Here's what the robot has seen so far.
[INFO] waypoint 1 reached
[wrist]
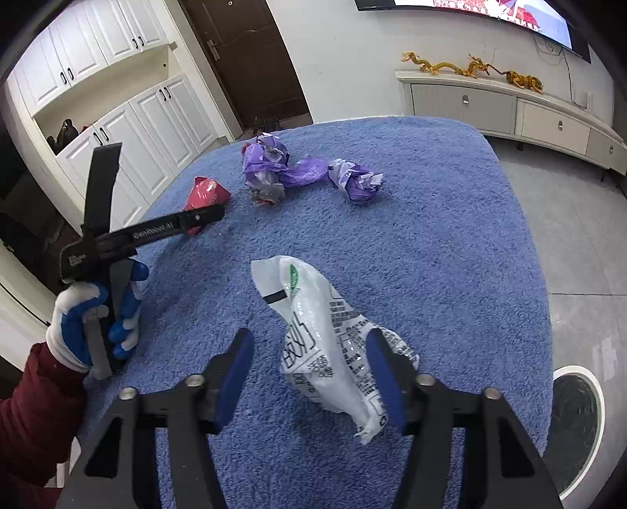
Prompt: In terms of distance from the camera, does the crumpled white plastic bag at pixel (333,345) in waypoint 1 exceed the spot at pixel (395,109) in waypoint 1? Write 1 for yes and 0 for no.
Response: 0

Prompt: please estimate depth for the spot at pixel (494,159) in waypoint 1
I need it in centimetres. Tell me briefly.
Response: Estimated at 20 centimeters.

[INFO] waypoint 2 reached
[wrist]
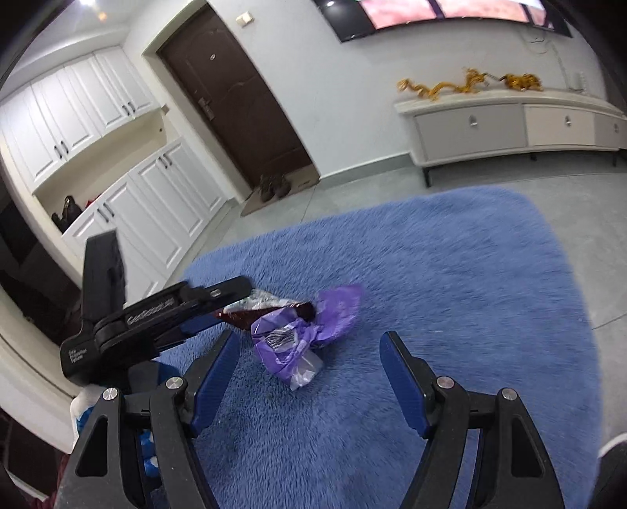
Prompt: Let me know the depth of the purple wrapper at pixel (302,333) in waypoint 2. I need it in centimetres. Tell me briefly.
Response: Roughly 17 centimeters from the viewpoint.

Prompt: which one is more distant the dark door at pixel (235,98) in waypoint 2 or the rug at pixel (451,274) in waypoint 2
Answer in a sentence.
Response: The dark door lies farther out.

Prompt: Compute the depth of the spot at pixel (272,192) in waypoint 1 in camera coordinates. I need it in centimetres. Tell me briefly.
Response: Around 23 centimeters.

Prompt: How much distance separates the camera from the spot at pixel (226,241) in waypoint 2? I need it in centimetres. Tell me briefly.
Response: Depth: 176 centimeters.

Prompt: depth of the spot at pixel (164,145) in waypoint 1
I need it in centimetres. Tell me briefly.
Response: 148 centimeters, roughly.

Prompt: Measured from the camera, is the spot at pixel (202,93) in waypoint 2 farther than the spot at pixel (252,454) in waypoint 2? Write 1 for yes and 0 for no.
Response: 1

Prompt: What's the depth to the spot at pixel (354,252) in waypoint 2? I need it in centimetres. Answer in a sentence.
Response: Its depth is about 25 centimeters.

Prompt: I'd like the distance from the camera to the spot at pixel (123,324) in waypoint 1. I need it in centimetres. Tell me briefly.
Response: Estimated at 18 centimeters.

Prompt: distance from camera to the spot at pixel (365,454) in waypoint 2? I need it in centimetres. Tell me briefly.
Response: Depth: 12 centimeters.

